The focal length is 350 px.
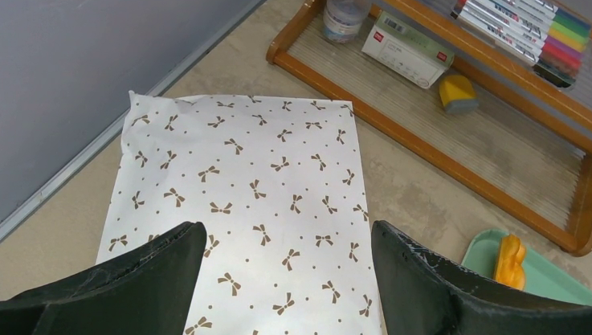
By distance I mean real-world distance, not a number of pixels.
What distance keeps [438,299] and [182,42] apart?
498 mm

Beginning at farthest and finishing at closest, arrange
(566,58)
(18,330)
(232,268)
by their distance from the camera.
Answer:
(566,58) > (232,268) > (18,330)

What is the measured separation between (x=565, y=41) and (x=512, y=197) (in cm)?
21.1

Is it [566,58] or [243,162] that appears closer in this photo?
[243,162]

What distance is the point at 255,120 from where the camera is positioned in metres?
0.337

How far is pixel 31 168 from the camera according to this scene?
15.46 inches

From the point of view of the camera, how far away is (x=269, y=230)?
0.916 ft

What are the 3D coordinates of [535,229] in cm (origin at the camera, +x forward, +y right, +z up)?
(45.4, 32.3, -8.3)

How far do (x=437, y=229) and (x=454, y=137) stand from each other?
0.141 meters

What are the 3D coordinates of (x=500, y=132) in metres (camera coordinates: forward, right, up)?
(0.510, 0.308, 0.052)

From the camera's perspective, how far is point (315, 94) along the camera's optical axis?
483mm

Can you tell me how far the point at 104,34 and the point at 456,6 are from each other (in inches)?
14.62

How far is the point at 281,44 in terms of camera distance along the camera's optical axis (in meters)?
0.463

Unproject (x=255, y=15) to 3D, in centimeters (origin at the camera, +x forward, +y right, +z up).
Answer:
(51.5, -5.9, 22.5)

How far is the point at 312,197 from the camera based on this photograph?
31.0cm

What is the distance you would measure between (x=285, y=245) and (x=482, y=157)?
1.170 feet

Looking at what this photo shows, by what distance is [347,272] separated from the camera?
0.946 ft

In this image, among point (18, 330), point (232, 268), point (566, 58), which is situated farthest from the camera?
point (566, 58)

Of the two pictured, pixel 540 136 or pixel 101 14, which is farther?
pixel 540 136

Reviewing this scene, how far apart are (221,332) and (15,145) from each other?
0.979 feet

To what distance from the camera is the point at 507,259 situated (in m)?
0.390

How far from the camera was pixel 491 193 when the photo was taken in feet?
1.488
